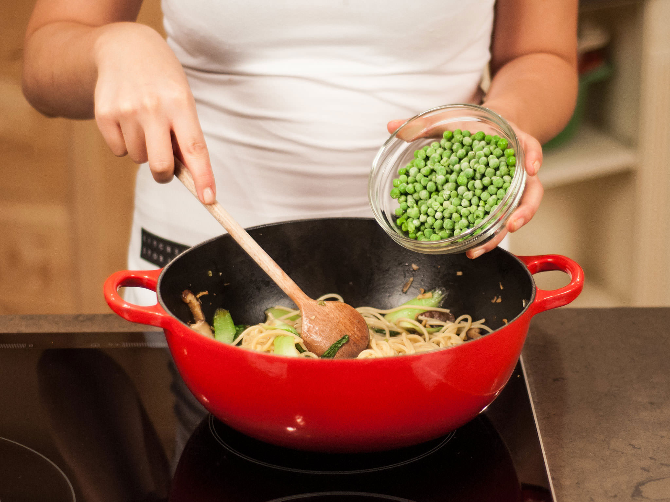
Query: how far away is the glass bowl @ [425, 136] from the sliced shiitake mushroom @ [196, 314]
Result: 29.2 cm.
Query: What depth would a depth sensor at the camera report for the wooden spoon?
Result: 89.4 cm.
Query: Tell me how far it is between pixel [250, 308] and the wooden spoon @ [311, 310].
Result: 10.8 cm.
